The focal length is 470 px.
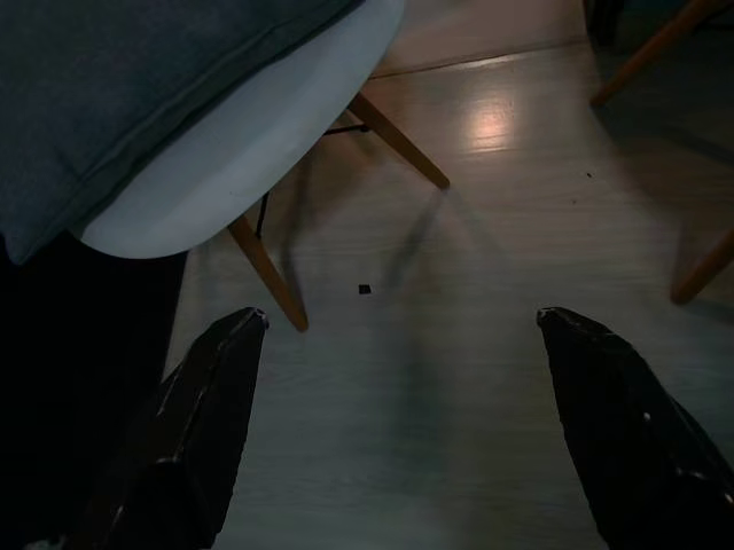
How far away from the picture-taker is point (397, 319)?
2.706 ft

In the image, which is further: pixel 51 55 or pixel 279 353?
pixel 279 353

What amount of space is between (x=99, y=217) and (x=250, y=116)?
0.183 m

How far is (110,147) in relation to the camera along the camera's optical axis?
1.345 ft

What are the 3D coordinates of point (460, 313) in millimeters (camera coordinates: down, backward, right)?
(65, -802, 156)

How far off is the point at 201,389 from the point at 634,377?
0.234 ft

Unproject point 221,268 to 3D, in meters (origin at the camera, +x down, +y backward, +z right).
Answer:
(-0.014, -0.936, -0.296)

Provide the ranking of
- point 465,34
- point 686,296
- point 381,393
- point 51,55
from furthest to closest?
point 465,34 → point 381,393 → point 686,296 → point 51,55

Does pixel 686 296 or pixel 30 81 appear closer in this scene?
pixel 30 81

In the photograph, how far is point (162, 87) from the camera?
39.6cm

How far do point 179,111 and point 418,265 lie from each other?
504 millimetres

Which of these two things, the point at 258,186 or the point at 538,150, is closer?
the point at 258,186

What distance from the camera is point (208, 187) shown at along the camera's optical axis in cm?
44.2

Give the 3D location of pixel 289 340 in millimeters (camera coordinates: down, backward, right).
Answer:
(120, -858, -147)

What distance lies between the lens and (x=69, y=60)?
388 millimetres

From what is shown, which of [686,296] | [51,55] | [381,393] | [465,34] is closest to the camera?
[51,55]

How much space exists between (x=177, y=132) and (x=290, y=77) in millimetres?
125

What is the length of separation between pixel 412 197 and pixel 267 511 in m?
0.609

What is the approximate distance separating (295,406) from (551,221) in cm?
55.2

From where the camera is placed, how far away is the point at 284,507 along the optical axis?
2.597 feet

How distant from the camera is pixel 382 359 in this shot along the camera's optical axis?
81.8 centimetres

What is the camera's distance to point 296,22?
405 mm

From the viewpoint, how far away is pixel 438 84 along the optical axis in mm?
942
